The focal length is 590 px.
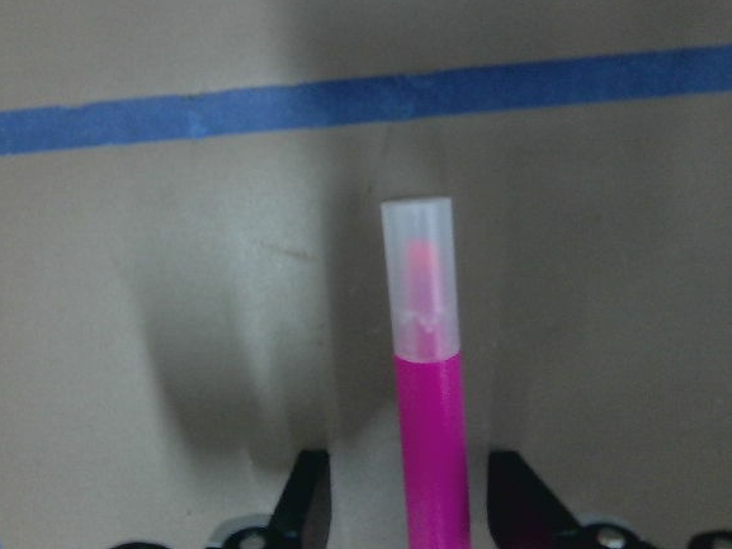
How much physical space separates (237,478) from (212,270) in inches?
2.14

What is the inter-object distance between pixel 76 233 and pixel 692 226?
14.5cm

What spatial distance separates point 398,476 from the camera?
150mm

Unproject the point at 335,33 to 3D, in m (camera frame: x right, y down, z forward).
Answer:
(-0.007, -0.054, 0.131)

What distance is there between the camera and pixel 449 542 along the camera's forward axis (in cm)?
14.3

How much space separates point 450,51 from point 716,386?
0.340ft

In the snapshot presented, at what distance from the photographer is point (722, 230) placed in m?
0.138

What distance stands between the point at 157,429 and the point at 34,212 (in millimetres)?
61

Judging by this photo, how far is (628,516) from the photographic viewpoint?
0.499ft

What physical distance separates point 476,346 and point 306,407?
0.045 m

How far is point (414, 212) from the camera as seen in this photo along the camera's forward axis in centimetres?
13.3

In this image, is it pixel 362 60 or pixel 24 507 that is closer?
pixel 362 60

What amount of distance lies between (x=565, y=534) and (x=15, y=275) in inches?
5.33

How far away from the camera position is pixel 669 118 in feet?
0.438

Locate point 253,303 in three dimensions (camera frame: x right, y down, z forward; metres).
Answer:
(-0.027, 0.007, 0.142)

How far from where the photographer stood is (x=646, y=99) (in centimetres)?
13.3

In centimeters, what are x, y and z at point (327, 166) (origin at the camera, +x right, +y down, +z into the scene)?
(-0.9, -2.5, 13.6)

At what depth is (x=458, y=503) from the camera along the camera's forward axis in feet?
0.469

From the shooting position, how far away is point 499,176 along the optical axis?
0.447 feet
